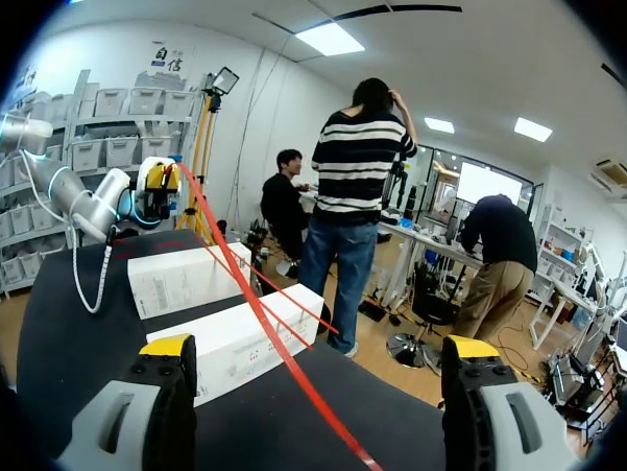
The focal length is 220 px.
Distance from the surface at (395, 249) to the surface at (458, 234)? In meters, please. That's roughly 1.95 m.
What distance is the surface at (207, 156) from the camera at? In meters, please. About 2.13 m.
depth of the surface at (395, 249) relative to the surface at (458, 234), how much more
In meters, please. I'd say 1.93 m.
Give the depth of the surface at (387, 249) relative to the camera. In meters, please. Maybe 3.51 m.
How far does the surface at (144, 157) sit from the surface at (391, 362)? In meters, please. It's about 2.40 m.
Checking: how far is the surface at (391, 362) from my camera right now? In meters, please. Roughly 1.25 m.
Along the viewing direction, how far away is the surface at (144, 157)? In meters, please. Estimated at 1.29 m.
